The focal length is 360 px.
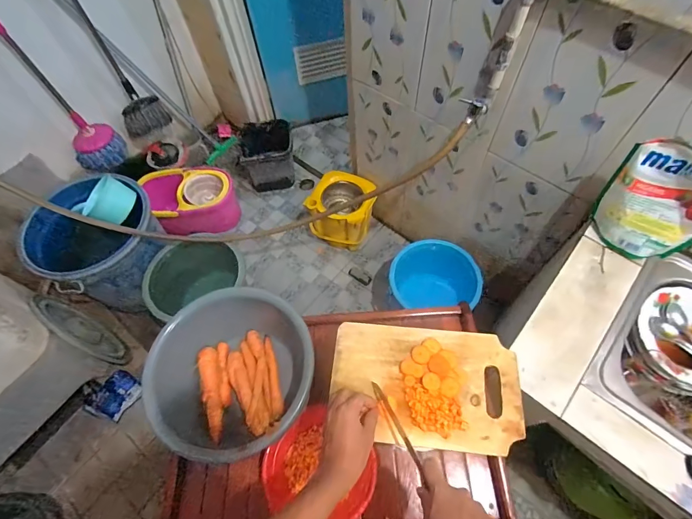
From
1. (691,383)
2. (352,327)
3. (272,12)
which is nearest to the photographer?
(352,327)

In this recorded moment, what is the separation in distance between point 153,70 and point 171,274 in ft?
4.142

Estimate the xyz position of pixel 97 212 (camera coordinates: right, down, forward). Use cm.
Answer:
(-93.7, -17.7, 137.1)

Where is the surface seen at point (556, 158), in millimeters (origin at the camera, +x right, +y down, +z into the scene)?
(499, -238, 860)

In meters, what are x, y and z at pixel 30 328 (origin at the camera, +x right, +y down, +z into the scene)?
(-0.883, 0.192, 1.017)

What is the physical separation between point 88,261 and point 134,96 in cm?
71.1

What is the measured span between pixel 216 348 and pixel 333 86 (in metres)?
1.511

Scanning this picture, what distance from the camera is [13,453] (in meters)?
1.209

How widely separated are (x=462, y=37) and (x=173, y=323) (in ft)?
2.869

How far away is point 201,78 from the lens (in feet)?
6.145

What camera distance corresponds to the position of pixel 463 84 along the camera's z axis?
893 millimetres

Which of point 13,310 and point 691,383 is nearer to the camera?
point 691,383

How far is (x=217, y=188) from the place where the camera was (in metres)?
1.676

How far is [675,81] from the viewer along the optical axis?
61.3 centimetres

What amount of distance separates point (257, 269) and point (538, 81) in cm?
125.1

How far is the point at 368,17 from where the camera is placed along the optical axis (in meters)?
0.956

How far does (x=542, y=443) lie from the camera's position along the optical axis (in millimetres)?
1175

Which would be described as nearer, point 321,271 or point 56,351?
point 56,351

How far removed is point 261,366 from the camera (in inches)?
29.72

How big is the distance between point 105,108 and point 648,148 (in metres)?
2.075

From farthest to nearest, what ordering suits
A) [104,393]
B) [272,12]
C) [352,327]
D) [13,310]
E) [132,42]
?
[132,42]
[272,12]
[104,393]
[13,310]
[352,327]

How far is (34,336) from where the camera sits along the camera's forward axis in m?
1.024

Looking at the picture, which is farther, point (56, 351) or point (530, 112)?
point (56, 351)
